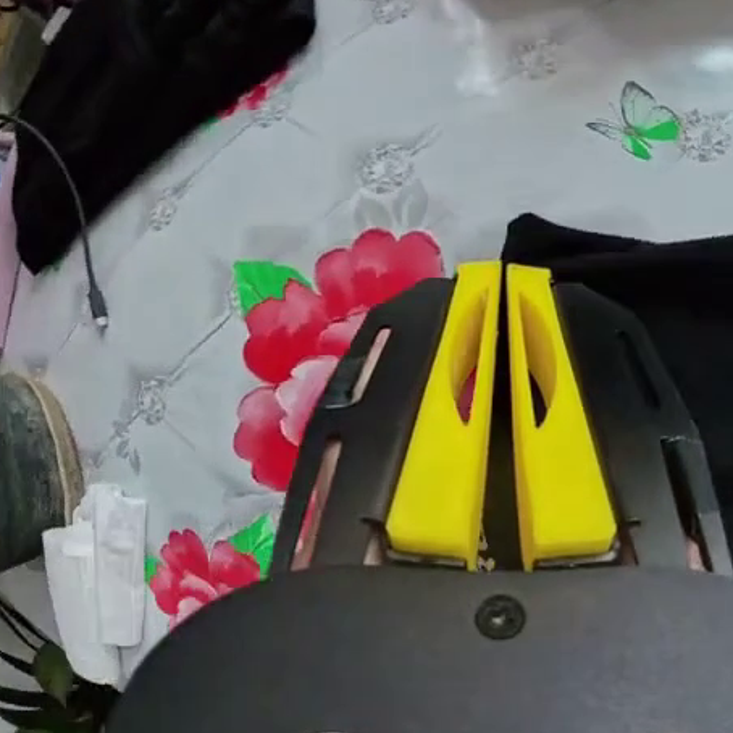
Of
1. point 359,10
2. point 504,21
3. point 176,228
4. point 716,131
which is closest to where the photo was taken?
point 716,131

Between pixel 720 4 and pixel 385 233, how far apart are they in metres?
0.28

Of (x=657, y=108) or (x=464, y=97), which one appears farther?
(x=464, y=97)

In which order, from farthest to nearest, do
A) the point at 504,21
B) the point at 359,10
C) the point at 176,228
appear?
the point at 176,228 → the point at 359,10 → the point at 504,21

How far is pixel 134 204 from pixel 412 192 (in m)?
0.26

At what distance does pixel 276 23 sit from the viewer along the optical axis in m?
0.28

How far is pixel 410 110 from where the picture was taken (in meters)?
0.26

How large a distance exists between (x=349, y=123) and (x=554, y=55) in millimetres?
144

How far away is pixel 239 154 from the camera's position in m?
0.32

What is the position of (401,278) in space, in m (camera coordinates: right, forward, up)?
(0.019, 0.261, 0.051)

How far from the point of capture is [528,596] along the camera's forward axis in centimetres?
5.4

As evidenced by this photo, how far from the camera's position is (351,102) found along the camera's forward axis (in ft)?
0.91

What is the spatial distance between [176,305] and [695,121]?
37.6cm

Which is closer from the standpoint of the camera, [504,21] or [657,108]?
[657,108]

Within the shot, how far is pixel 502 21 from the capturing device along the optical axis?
233 millimetres

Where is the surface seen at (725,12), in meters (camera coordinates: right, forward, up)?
(0.224, 0.167, 0.231)

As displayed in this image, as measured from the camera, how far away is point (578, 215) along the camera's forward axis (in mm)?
217

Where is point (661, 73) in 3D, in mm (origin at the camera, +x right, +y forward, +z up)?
(170, 192, 175)

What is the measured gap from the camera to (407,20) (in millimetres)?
263

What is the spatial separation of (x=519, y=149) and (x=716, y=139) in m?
0.12

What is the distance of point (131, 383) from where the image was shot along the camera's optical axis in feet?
1.19

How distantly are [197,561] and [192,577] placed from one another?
0.059 feet

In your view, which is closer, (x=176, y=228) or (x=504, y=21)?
(x=504, y=21)
